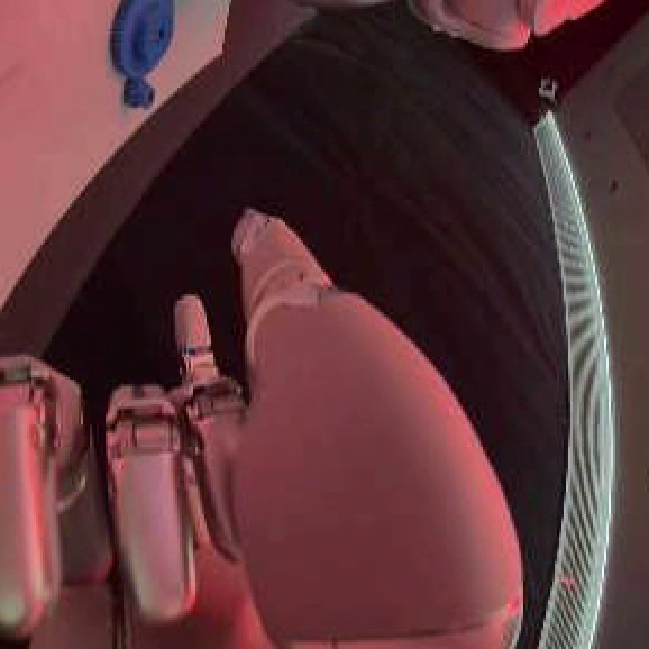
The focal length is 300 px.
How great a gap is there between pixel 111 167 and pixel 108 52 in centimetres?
10.0

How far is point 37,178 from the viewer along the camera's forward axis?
0.136 metres

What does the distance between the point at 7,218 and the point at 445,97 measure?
166.6 centimetres

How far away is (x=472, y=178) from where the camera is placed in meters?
1.184

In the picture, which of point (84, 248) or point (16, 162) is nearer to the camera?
point (16, 162)

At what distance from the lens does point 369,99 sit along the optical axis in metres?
1.026

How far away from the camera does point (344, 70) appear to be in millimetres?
1026

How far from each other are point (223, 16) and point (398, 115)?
96.7 centimetres

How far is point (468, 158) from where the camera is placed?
121.9 cm

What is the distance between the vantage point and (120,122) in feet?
0.660

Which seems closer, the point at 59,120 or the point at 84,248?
the point at 59,120

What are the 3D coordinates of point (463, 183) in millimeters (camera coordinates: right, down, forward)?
(568, -456, 1137)

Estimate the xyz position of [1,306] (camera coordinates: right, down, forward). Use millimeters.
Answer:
(-226, -17, 137)

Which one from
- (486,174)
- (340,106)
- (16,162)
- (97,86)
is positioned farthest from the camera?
(486,174)

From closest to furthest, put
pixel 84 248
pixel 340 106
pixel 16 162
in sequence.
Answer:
pixel 16 162
pixel 84 248
pixel 340 106

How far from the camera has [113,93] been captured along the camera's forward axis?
0.175 m

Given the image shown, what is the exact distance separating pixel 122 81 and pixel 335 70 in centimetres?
103.7

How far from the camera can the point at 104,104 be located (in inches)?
6.76

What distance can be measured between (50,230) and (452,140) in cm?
141.3

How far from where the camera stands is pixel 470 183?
116.4 centimetres

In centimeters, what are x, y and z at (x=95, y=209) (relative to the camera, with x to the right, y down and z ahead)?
(-21.5, -9.4, 23.2)

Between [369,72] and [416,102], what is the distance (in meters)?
0.229
